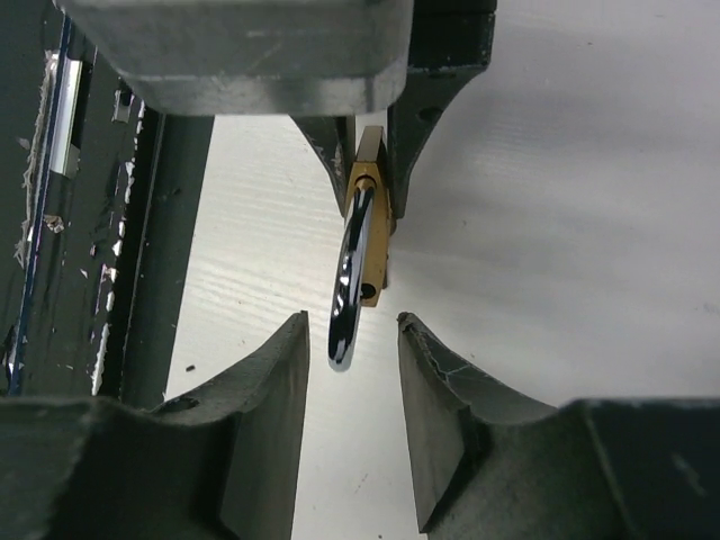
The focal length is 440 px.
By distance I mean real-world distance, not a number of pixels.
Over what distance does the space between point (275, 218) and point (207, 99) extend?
0.19 m

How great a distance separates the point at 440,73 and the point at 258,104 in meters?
0.06

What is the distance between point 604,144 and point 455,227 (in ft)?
0.27

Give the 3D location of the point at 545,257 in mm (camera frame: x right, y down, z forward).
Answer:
(95, -7, 224)

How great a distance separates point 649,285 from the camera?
21.5 cm

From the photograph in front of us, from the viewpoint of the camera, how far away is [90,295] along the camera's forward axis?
0.27 m

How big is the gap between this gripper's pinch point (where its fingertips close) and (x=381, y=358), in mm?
99

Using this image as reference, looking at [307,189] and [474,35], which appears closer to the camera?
[474,35]

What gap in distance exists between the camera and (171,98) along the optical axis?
61 millimetres

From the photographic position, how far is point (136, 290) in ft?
0.95

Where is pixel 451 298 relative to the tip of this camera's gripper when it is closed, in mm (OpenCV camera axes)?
(51, -2, 84)

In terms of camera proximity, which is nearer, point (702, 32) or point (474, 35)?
point (474, 35)

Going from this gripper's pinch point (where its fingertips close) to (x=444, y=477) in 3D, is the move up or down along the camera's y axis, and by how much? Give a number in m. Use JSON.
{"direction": "down", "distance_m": 0.018}

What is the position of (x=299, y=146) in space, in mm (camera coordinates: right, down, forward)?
(-34, -70, 246)

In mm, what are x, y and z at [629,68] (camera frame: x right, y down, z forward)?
(132, -99, 212)

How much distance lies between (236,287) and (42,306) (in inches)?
5.33

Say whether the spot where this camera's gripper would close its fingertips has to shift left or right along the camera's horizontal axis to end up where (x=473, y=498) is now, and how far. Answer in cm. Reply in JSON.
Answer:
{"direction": "right", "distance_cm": 1.9}

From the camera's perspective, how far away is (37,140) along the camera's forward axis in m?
0.27

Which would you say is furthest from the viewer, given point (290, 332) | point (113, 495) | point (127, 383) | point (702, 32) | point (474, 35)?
point (127, 383)

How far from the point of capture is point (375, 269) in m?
0.18

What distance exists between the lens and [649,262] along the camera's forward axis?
0.21m

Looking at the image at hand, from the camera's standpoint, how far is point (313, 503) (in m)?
0.25

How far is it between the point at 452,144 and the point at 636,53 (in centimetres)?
9.6

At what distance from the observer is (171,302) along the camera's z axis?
28.4 centimetres

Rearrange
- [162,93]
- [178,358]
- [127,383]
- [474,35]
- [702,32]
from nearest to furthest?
[162,93]
[474,35]
[702,32]
[178,358]
[127,383]

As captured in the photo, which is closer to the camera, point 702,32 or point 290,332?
point 290,332

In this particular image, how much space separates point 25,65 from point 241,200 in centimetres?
16.4
